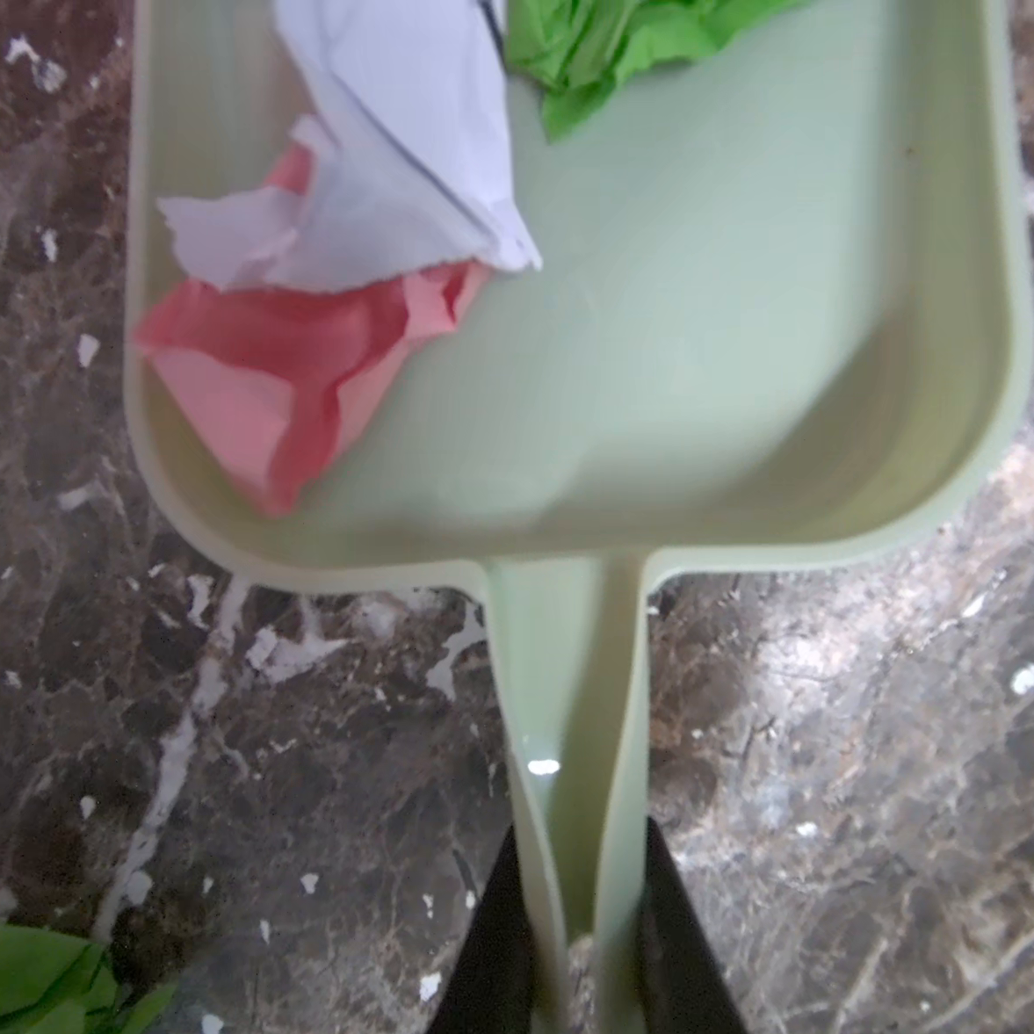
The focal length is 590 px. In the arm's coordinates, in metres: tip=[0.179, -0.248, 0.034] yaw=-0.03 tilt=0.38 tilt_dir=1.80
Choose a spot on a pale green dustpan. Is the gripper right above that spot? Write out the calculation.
Pale green dustpan: pixel (743, 393)
Going straight down, the gripper lands at: (578, 852)
Gap right in the picture ≈ 0.026 m
Gap up in the picture ≈ 0.068 m
Picture right, in the arm's axes = (cos(yaw), sin(yaw)) = (cos(-0.03), sin(-0.03)) = (1.000, -0.030)
Picture up, in the arm's axes = (-sin(yaw), cos(yaw)) = (0.030, 1.000)
Move = gap right × picture right + gap up × picture up = 0.026 × (1.000, -0.030) + 0.068 × (0.030, 1.000) = (0.028, 0.067) m
Target = tip + move = (0.179, -0.248) + (0.028, 0.067) = (0.207, -0.181) m
Distance to move = √(0.028² + 0.067²) = 0.073 m
Lined up (within 0.02 m)? 0.073 ≥ 0.02, so no
